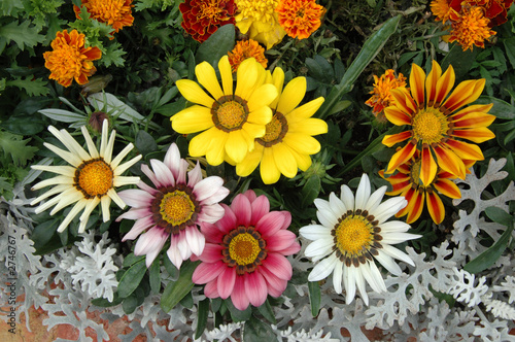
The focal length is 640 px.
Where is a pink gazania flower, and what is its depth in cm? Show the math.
Position in the image: (172, 208)
Opposite edges: (146, 265), (197, 162)
Size in the image = √((197 − 146)² + (265 − 162)²) = 115 px
Real size ≈ 7.4 cm
Depth = focal length × real size ÷ size in the image = 640 × 7.4 ÷ 115 = 41.2 cm
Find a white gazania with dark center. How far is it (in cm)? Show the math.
Position in the image: (356, 239)
Opposite edges: (338, 293), (368, 177)
Size in the image = √((368 − 338)² + (293 − 177)²) = 120 px
Real size ≈ 8.2 cm
Depth = focal length × real size ÷ size in the image = 640 × 8.2 ÷ 120 = 43.7 cm
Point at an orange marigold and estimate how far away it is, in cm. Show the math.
Position in the image: (71, 59)
Opposite edges: (70, 32), (70, 83)
Size in the image = 83 − 32 = 51 px
Real size ≈ 3.7 cm
Depth = focal length × real size ÷ size in the image = 640 × 3.7 ÷ 51 = 46.4 cm
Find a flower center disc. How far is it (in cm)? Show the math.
Position in the image: (353, 236)
Opposite edges: (346, 254), (361, 216)
Size in the image = √((361 − 346)² + (254 − 216)²) = 41 px
Real size ≈ 2.8 cm
Depth = focal length × real size ÷ size in the image = 640 × 2.8 ÷ 41 = 43.7 cm
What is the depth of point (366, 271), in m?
0.435
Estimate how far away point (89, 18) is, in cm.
46.7
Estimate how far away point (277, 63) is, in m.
0.521
